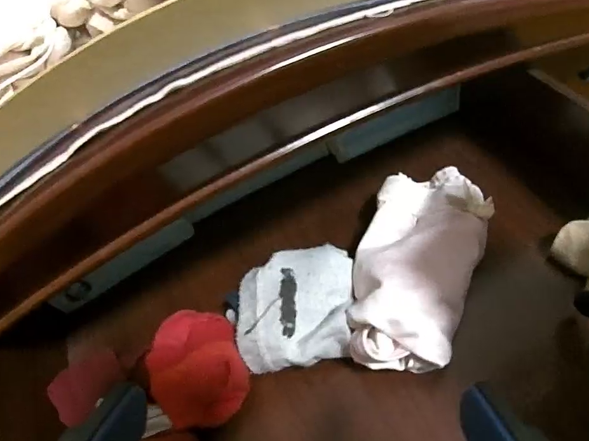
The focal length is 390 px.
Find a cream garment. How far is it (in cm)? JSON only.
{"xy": [420, 250], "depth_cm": 20.8}
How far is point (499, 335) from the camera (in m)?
0.198
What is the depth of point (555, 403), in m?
0.169
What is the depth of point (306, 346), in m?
0.203
